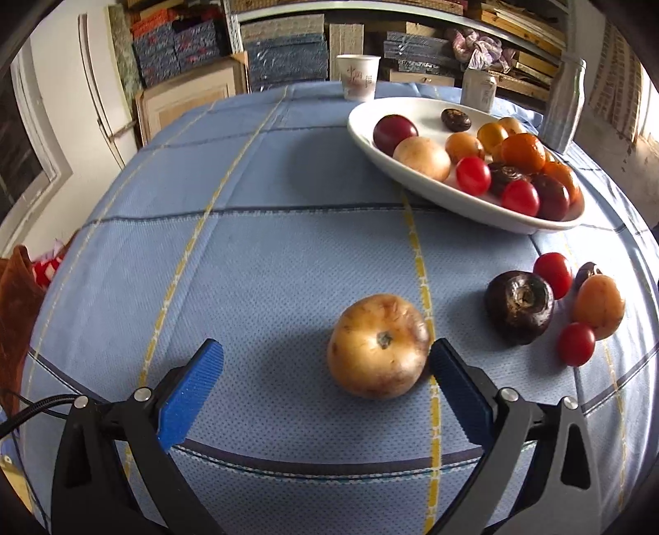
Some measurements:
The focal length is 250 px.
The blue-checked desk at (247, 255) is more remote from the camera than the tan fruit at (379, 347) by 6.8 cm.
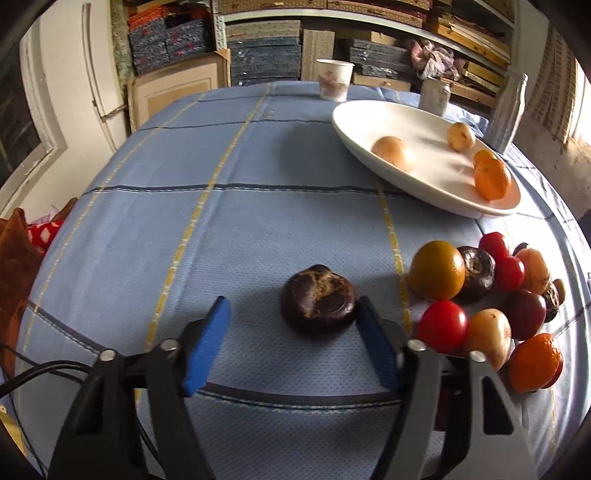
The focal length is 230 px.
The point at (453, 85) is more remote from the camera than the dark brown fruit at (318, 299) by 68.0 cm.
